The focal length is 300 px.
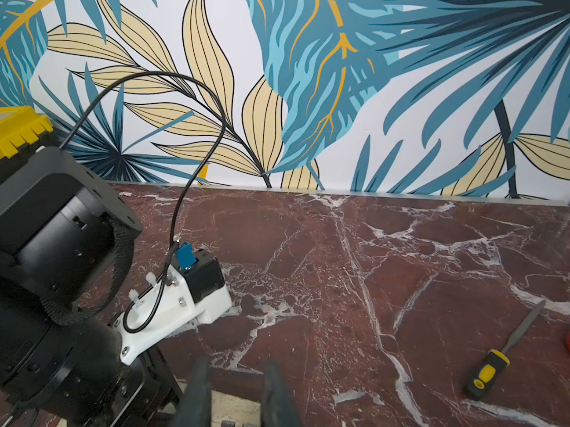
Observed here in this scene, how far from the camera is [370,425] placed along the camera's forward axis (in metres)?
0.310

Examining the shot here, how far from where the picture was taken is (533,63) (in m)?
0.488

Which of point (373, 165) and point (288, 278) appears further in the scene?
point (373, 165)

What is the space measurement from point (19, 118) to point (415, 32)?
73.6 cm

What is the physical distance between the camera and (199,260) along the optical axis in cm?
23.1

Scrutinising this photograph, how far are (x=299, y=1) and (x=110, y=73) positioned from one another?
383mm

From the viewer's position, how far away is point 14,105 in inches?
23.54

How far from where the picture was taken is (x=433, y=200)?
0.575 meters

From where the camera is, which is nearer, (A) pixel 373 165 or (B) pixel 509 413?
(B) pixel 509 413

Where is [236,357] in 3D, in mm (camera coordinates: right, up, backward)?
(-60, -159, -352)

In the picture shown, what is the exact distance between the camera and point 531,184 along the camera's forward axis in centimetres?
59.1

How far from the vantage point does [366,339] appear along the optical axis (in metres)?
0.375

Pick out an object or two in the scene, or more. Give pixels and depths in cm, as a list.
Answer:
- small screwdriver (491, 363): 34.7 cm

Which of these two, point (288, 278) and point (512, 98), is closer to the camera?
point (288, 278)

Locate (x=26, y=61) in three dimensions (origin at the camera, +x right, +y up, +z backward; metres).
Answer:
(-0.550, 0.303, -0.538)

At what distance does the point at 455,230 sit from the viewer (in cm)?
51.7

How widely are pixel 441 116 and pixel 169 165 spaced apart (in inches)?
20.99

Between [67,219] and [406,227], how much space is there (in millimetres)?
490
